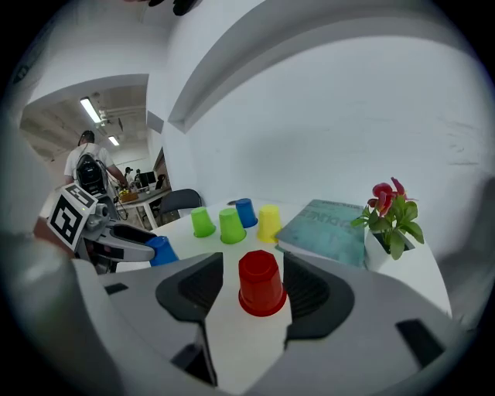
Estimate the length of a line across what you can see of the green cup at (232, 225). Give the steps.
Real span ≈ 5.4 cm
Edges: (219, 226), (241, 225)
Span in pixels = √((241 − 219)² + (226 − 225)²) = 22 px
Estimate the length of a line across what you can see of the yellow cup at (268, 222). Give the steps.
Real span ≈ 5.3 cm
Edges: (259, 222), (281, 224)
Span in pixels = √((281 − 259)² + (224 − 222)²) = 22 px
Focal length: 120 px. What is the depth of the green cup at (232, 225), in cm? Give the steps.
Distance from the camera = focal length × real span ÷ span in pixels = 120 × 5.4 ÷ 22 = 29.5 cm
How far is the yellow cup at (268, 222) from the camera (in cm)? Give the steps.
Distance from the camera = focal length × real span ÷ span in pixels = 120 × 5.3 ÷ 22 = 28.9 cm
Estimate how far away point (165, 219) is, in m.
2.419
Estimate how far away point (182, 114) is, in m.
0.826
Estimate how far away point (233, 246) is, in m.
0.276
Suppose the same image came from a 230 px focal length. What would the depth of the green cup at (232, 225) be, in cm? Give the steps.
Distance from the camera = focal length × real span ÷ span in pixels = 230 × 5.4 ÷ 22 = 56.5 cm
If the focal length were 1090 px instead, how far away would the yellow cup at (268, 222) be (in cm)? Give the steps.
Distance from the camera = focal length × real span ÷ span in pixels = 1090 × 5.3 ÷ 22 = 262.6 cm
